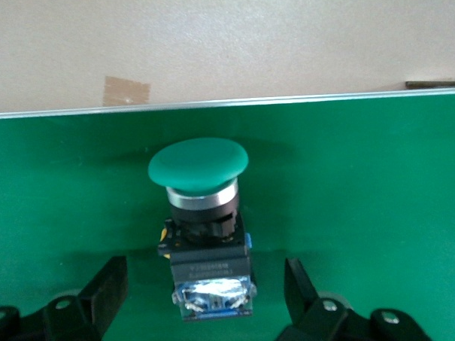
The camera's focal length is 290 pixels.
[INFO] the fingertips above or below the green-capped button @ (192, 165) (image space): Below.
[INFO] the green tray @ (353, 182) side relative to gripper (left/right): Right.
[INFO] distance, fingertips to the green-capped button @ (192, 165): 2.9 in.
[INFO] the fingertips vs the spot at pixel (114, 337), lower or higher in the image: Higher.
